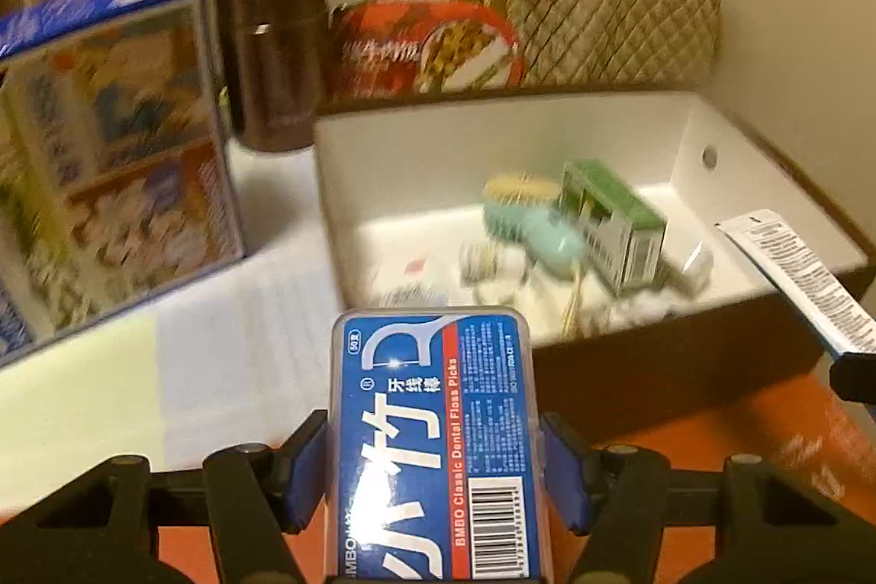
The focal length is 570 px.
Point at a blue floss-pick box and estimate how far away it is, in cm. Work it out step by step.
Position in the image: (436, 450)
Edges: (332, 444), (540, 444)
Size in the image = 540 − 332 = 208 px
Real size ≈ 4.9 cm
Distance from the camera = focal length × real size ÷ size in the image = 570 × 4.9 ÷ 208 = 13.4 cm
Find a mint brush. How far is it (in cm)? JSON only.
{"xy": [529, 227], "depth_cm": 40.7}
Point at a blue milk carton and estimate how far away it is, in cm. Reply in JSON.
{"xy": [41, 166], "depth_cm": 28.5}
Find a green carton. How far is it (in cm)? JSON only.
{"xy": [613, 224], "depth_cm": 38.7}
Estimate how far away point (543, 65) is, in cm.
69.0
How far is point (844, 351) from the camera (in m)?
0.168
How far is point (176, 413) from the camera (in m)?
0.337
